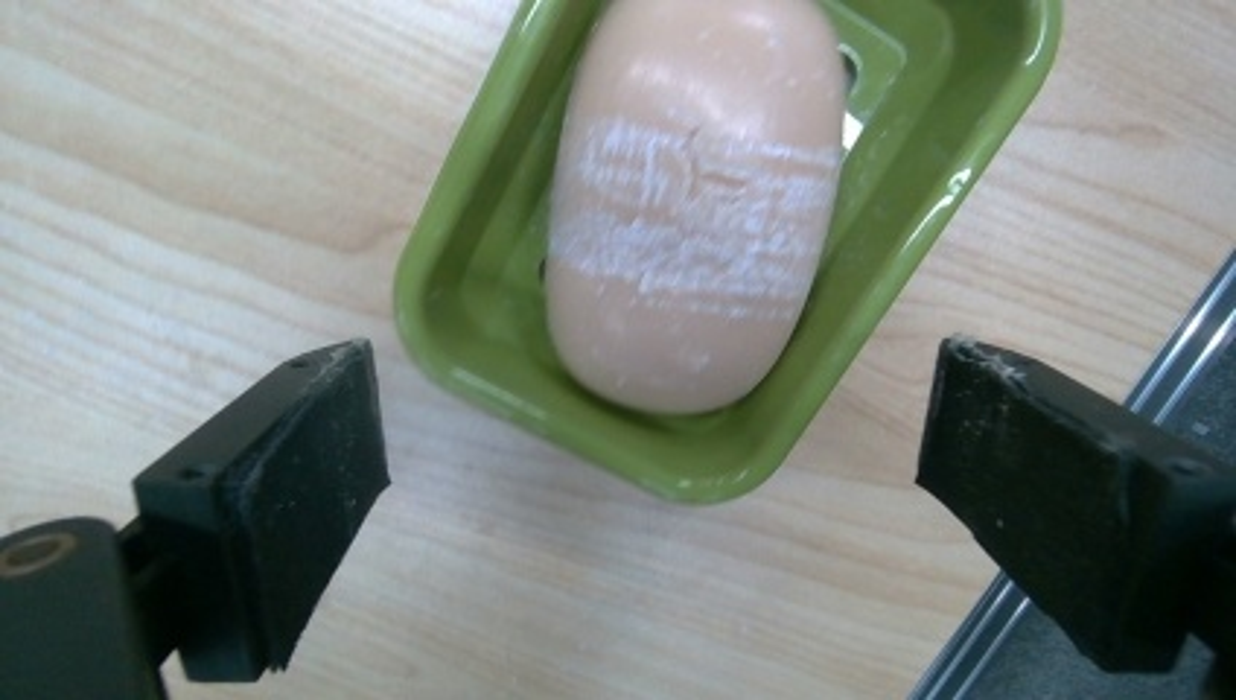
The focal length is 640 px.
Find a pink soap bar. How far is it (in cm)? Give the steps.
Position in the image: (692, 205)
Edge pixels: (552, 192), (830, 215)
Apparent size = √((830 - 552)² + (215 - 192)²) = 279 px
Physical size ≈ 5.2 cm
Depth = focal length × physical size / apparent size = 640 × 5.2 / 279 = 11.9 cm
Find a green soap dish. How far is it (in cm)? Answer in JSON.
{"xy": [482, 313], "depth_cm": 15.3}
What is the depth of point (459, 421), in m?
0.175
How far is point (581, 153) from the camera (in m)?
0.114
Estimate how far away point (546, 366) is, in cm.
14.9
